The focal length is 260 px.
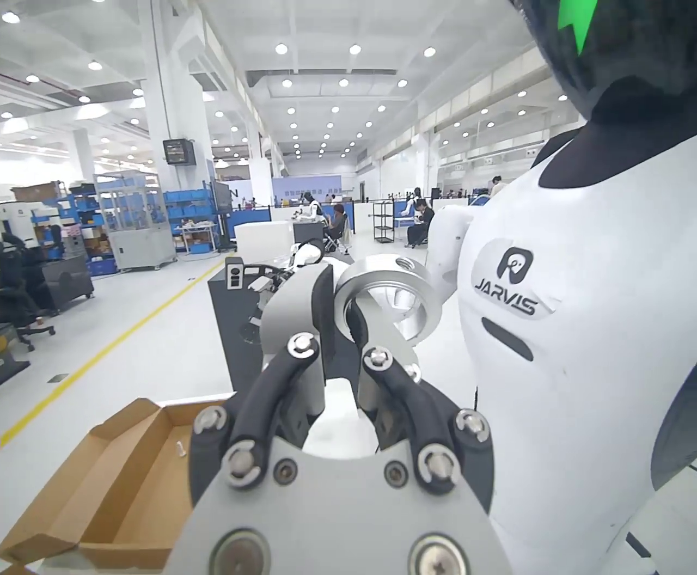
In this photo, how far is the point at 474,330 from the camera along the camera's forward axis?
0.995 ft

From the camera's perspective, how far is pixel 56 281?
3.282 m

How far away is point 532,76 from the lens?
523.4 cm

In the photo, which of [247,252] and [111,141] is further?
[111,141]

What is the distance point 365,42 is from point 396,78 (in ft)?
4.572

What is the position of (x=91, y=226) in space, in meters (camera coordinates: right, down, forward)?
(-5.321, -1.380, 5.285)

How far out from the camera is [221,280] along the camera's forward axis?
1206 millimetres

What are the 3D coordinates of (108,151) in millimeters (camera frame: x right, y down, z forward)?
(-5580, -3369, 5874)

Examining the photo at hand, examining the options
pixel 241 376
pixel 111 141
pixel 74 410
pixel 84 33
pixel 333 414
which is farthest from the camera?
pixel 111 141

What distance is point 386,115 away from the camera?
24.201 feet

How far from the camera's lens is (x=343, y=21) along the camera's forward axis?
4.753 meters

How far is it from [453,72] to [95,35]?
7.505 m

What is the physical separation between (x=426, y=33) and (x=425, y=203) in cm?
341.8

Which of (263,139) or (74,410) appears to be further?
(263,139)

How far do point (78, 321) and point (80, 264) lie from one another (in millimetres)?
1222

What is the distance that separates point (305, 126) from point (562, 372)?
857.9 cm

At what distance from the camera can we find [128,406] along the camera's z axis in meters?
0.621

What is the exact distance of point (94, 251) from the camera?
5279 mm

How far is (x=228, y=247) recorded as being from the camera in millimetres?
6586

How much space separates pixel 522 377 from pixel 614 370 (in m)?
0.081

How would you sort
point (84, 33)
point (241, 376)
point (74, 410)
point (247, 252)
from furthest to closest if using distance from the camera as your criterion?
1. point (84, 33)
2. point (74, 410)
3. point (241, 376)
4. point (247, 252)

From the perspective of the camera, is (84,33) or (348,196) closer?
(84,33)

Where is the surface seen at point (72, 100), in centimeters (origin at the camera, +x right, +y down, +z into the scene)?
(-616.0, -439.2, 532.8)
